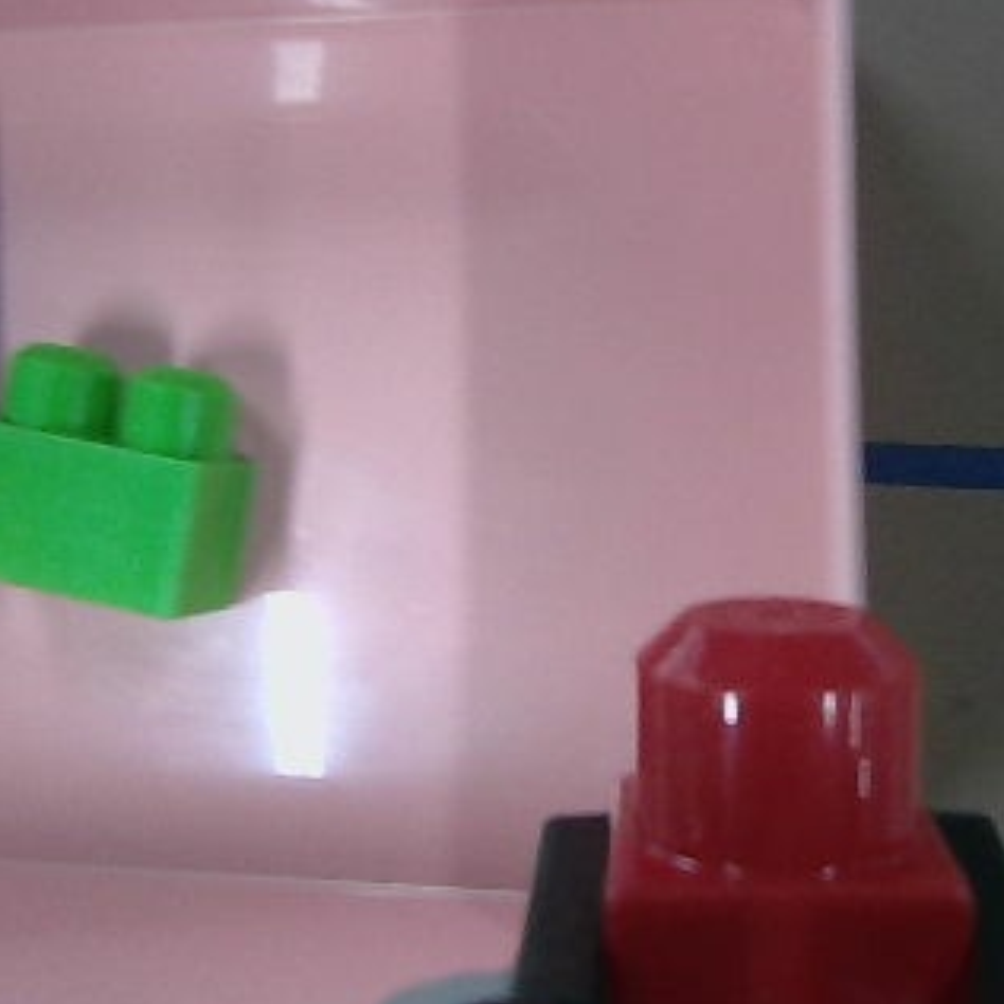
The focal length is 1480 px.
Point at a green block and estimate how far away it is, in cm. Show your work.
Position in the image: (103, 490)
Endpoints: (82, 600), (125, 385)
Apparent span = √((125 − 82)² + (600 − 385)²) = 219 px
Real span ≈ 5.3 cm
Depth = focal length × real span / apparent span = 1480 × 5.3 / 219 = 35.8 cm
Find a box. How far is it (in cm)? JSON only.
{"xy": [414, 115], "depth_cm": 37.5}
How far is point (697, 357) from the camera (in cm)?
35.9
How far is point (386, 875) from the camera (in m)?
0.370
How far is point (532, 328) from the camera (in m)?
0.368
